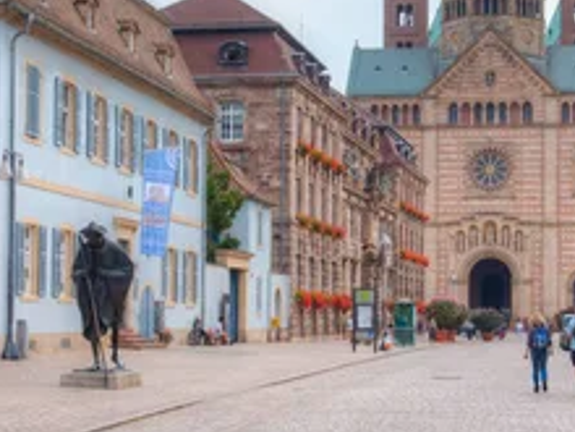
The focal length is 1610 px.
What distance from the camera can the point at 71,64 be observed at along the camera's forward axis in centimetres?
4010

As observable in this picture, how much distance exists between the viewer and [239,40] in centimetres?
6387

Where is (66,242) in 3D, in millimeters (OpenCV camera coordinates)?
(-5459, 643, 39933)

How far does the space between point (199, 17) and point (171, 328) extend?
20986 mm

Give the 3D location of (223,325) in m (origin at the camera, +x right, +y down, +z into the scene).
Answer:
(-2.21, 3.80, 55.86)

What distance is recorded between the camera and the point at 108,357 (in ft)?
126

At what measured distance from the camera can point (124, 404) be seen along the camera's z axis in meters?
22.6

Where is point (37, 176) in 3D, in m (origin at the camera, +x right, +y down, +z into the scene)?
(-5.87, -0.92, 37.93)

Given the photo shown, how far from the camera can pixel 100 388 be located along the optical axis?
25957mm

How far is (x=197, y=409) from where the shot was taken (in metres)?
22.8

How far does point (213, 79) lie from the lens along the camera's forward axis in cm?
6362

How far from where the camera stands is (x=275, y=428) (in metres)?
19.8

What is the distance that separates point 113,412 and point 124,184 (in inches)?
968

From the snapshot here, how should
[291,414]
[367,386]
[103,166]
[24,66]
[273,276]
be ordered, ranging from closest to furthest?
[291,414] → [367,386] → [24,66] → [103,166] → [273,276]

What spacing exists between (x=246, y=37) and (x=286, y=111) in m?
3.38

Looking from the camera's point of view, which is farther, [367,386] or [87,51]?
[87,51]

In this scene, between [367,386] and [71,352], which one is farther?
[71,352]

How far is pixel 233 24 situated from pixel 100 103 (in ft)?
70.5

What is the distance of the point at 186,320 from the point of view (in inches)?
2011

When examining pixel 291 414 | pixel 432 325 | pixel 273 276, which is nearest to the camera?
pixel 291 414

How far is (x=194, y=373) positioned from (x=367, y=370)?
6971 mm

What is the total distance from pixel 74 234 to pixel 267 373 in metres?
9.06

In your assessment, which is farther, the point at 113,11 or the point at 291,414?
the point at 113,11
